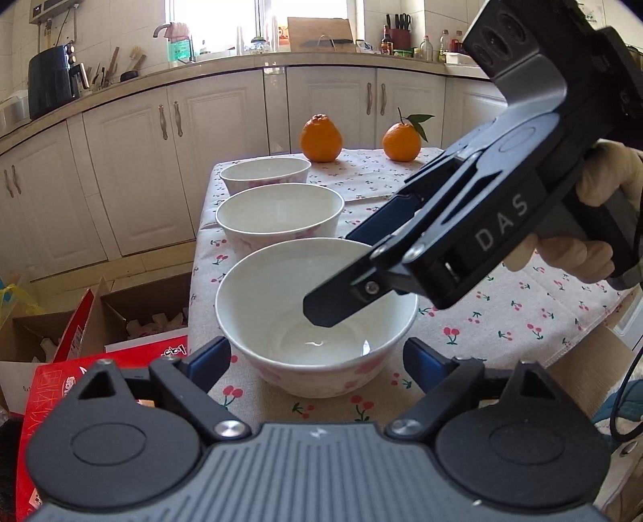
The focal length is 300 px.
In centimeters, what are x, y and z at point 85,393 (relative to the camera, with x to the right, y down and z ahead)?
(-6.8, 3.6, 6.2)

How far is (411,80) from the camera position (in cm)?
109.0

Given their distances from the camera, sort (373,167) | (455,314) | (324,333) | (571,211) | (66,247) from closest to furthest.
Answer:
(571,211) < (324,333) < (455,314) < (373,167) < (66,247)

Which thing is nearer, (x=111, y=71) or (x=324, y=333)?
(x=324, y=333)

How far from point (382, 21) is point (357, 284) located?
190.6cm

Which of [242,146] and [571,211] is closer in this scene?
[571,211]

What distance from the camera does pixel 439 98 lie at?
1.173 meters

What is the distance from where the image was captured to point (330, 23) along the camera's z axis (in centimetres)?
122.9

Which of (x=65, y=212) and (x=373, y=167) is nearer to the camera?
(x=373, y=167)

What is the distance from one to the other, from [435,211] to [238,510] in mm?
97

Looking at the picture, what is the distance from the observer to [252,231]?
0.277 m

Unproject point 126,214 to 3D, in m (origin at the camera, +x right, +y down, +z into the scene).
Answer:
(-0.819, -0.236, 1.075)

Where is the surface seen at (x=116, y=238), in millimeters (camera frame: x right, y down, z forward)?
(-900, -139, 1113)

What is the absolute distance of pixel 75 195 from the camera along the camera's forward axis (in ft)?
3.073

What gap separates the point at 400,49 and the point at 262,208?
1643mm

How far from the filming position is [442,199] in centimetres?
9.5

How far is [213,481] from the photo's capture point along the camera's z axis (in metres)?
0.041

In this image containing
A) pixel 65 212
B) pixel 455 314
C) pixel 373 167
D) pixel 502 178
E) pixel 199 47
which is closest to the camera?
pixel 502 178

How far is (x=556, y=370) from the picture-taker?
6.26 inches

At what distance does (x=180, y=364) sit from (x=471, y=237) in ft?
0.349

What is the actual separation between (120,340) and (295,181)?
61.8 centimetres

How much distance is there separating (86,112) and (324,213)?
3.845ft

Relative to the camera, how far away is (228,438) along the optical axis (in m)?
0.055
